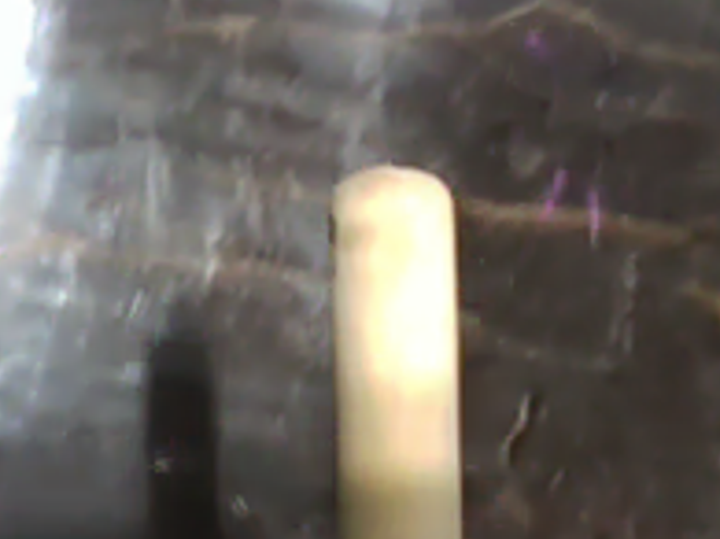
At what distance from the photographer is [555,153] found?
0.387 meters

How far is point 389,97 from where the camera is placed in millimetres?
377

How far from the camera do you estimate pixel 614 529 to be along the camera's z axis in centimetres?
38.4

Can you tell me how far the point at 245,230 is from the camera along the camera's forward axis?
14.43 inches

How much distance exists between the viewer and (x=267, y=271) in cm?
36.7

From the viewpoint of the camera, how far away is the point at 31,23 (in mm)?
357

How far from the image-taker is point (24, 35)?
35.6 cm

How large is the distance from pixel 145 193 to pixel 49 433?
0.056 metres

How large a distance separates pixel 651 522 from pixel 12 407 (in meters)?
0.146

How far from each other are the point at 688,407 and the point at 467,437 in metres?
0.052

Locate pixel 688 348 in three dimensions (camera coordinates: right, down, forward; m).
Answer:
(0.073, 0.018, 0.392)

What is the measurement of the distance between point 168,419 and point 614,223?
0.364ft

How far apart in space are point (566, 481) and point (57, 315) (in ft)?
0.393

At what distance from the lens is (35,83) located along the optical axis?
35.6 cm

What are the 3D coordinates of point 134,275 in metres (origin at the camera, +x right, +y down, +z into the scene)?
(-0.048, 0.001, 0.359)

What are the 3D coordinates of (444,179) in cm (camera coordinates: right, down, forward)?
(1.9, -2.0, 37.9)

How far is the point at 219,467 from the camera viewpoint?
36.2cm
